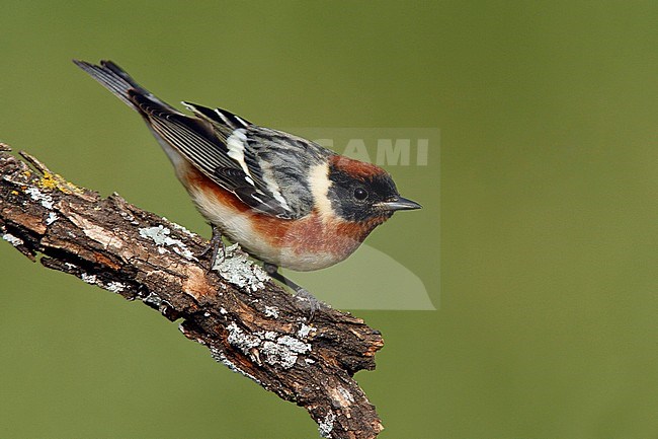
Is the surface at (x=376, y=277) in excess of 20cm from the lens? Return JSON.
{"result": true}

What's the distance from my viewpoint to the perched songbird in centimetres? Return JSON.
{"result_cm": 38.8}

How far is the surface at (x=351, y=153) from me, looking through this camera in centimetres? Return JSON.
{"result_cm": 38.3}

Depth reading at the surface at (x=108, y=227) in centimetres? Return JSON.
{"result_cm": 34.8}

